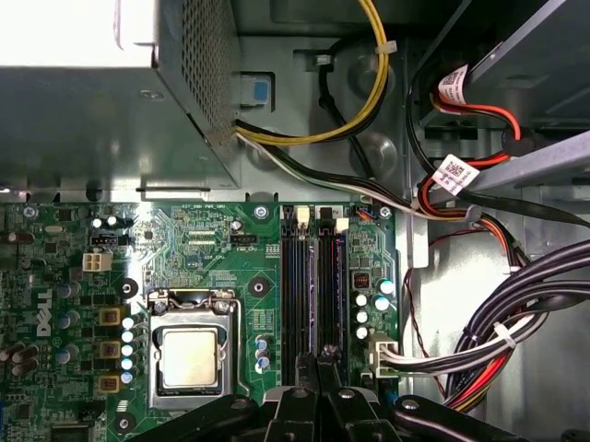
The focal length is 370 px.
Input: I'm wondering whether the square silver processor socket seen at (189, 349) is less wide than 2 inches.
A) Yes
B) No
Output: A
